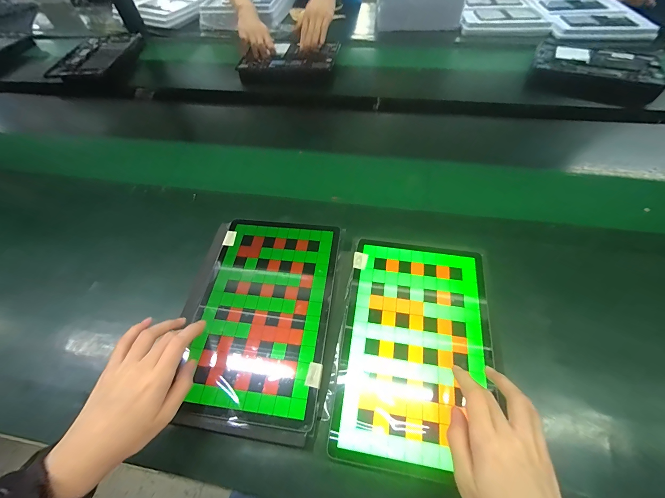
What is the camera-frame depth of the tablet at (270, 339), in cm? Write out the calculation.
Edges: (267, 222), (239, 424)
Real size across the line of sight ≈ 25.7 cm
Size in the image = sqrt((267 - 239)^2 + (424 - 222)^2) = 204 px
Focal length ≈ 280 px
Distance from the camera = focal length * real size / size in the image = 280 * 25.7 / 204 = 35.3 cm
